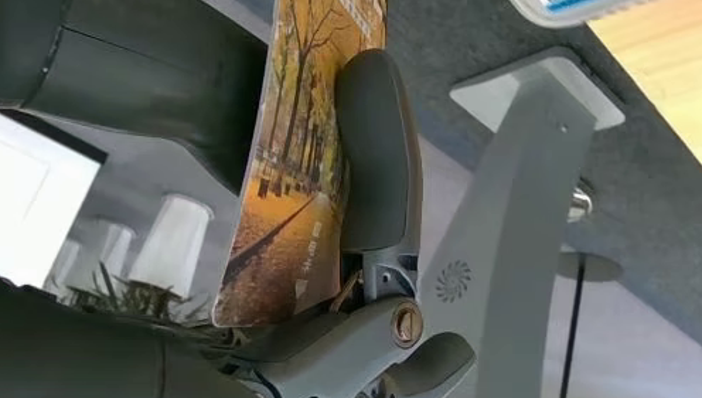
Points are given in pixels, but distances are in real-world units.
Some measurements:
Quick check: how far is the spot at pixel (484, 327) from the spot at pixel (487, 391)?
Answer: ~12 centimeters
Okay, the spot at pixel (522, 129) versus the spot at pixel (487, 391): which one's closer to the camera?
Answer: the spot at pixel (487, 391)
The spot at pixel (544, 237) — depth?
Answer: ~134 centimeters
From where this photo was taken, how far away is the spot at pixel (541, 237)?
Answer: ~134 centimeters
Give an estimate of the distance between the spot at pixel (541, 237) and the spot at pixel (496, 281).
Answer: ~18 centimeters
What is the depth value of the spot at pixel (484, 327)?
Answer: ~118 centimeters
